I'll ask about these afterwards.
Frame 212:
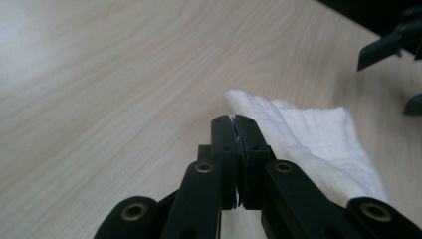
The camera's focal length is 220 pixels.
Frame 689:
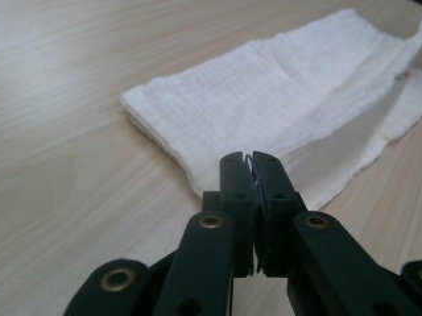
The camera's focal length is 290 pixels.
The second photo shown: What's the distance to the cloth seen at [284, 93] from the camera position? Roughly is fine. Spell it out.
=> twenty-two centimetres
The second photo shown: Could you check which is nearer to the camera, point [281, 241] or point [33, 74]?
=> point [281, 241]
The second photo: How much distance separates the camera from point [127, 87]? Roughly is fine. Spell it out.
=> twenty centimetres
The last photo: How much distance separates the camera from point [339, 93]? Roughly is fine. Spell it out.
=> twenty-four centimetres
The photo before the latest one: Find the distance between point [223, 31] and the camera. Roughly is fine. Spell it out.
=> twenty-five centimetres
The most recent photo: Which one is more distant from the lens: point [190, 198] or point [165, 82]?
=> point [165, 82]
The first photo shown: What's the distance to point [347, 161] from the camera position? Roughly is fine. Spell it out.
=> sixteen centimetres
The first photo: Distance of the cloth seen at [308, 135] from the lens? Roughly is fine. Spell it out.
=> seventeen centimetres
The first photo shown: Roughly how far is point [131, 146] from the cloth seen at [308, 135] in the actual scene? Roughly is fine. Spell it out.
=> thirteen centimetres
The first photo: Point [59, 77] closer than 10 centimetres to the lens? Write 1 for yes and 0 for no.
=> 0
